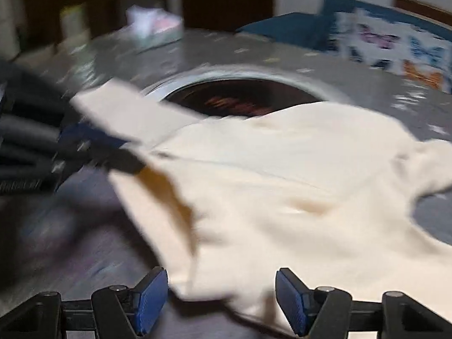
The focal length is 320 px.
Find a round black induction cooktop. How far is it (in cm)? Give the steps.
Pixel: (220, 97)
Endpoints: (165, 97), (317, 97)
Apparent size = 317 − 165 = 152 px
Actual size ≈ 21.8 cm
Depth = focal length × actual size ÷ apparent size = 320 × 21.8 ÷ 152 = 45.9 cm
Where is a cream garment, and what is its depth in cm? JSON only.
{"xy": [265, 205], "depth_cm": 20.3}
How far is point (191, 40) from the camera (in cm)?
66.0
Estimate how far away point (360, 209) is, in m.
0.221
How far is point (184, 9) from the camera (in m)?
2.277
